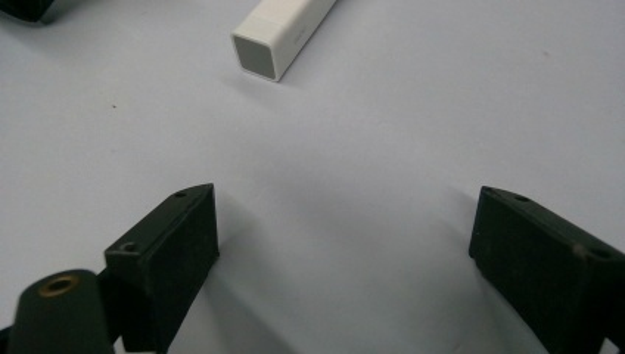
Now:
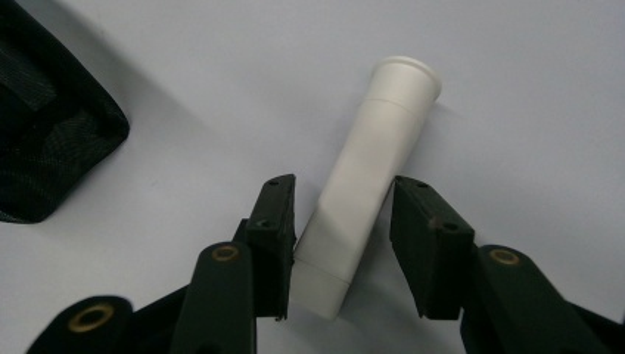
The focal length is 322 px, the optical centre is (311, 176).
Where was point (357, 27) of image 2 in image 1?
out of view
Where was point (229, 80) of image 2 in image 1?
out of view
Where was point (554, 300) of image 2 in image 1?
on the gripper
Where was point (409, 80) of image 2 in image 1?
out of view
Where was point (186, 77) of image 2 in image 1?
out of view
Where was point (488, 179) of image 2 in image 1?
[405, 15]
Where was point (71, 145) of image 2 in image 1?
out of view
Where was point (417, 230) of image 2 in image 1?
on the gripper
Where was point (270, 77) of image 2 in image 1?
out of view
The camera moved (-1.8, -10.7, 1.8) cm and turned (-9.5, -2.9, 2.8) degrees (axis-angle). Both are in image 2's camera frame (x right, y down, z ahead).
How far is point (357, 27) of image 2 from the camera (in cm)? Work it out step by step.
Same point in image 1: out of view, so can't triangulate
Depth ≈ 14.8 cm
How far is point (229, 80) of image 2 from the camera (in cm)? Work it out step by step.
Same point in image 1: out of view, so can't triangulate
Depth ≈ 14.4 cm
